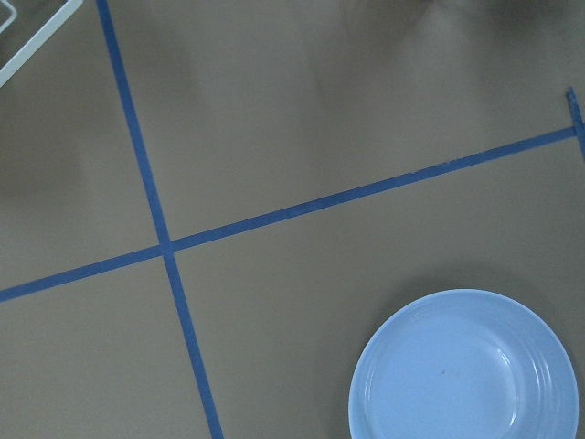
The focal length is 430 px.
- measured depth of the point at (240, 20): 15.5 in
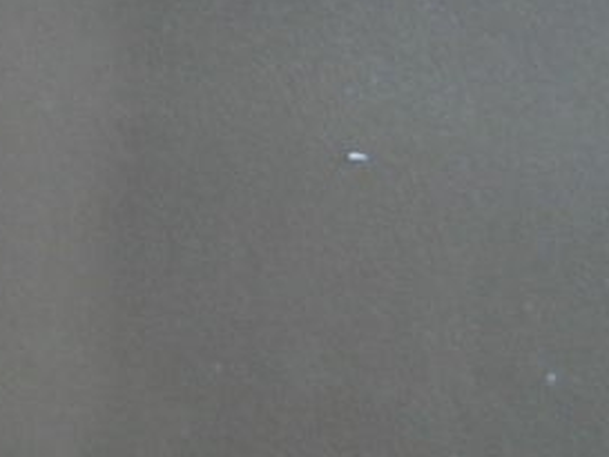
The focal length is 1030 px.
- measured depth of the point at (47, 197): 6.5 in
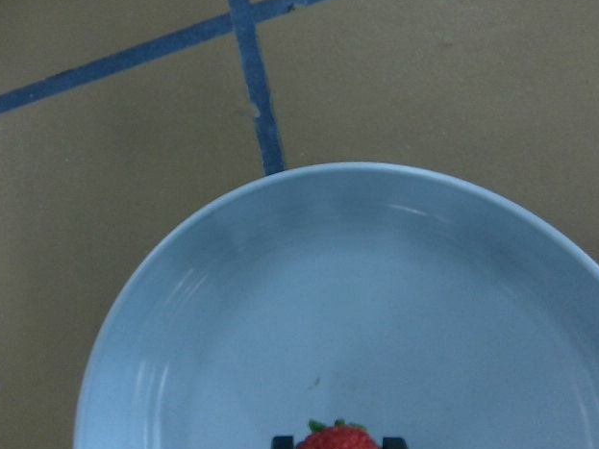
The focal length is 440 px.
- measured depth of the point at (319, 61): 7.4 in
